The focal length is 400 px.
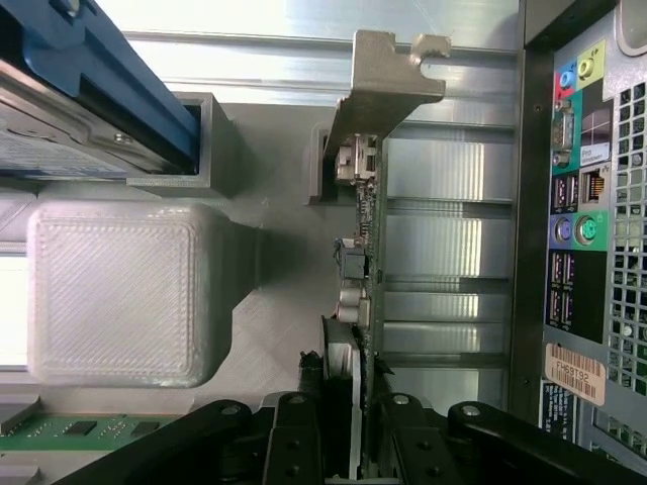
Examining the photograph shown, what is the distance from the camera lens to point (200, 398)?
0.20m

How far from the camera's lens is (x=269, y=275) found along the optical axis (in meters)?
0.20

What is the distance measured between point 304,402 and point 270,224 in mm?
110

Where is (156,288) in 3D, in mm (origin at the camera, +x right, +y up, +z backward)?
(-24, -6, -58)

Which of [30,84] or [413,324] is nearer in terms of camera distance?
[30,84]

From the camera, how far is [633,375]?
14.2cm

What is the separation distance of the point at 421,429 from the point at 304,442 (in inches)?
1.03

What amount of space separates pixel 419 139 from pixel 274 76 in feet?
0.27

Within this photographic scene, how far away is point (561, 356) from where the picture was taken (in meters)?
0.18

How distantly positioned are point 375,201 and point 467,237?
0.10m

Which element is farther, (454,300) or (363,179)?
(454,300)

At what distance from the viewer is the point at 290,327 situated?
0.20 m

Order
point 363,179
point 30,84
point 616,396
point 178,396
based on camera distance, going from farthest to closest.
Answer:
point 178,396 > point 616,396 > point 363,179 > point 30,84

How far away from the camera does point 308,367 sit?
134 mm

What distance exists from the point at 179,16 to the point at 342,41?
8.4cm

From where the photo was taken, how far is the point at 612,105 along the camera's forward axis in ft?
0.51

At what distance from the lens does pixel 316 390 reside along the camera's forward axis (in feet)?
0.37

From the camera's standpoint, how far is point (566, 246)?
17.9 cm

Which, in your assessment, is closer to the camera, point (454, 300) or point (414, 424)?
point (414, 424)

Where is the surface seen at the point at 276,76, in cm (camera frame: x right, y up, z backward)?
(-2.4, 8.8, -20.3)

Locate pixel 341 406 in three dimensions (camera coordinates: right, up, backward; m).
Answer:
(0.006, -0.049, -0.122)

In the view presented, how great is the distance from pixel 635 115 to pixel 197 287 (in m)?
0.17

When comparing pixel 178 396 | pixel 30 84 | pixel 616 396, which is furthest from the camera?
pixel 178 396
